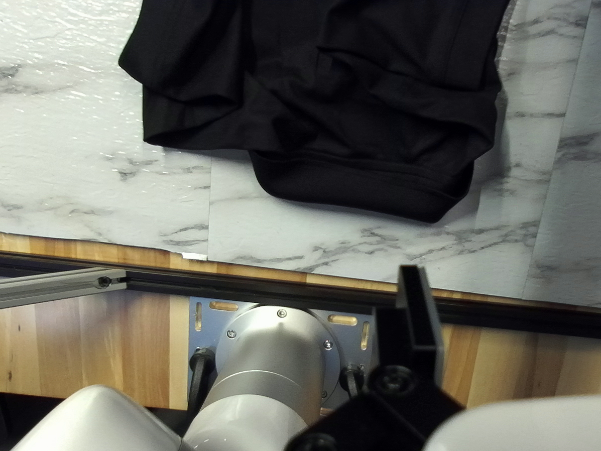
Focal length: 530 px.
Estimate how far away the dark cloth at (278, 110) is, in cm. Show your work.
Physical size ≈ 29.5 cm
Edge pixels: (143, 110), (495, 110)
Apparent size = 495 − 143 = 352 px
Depth = focal length × physical size ÷ apparent size = 530 × 29.5 ÷ 352 = 44.4 cm
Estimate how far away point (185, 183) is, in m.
0.487
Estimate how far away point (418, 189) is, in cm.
45.3
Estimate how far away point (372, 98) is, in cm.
44.6
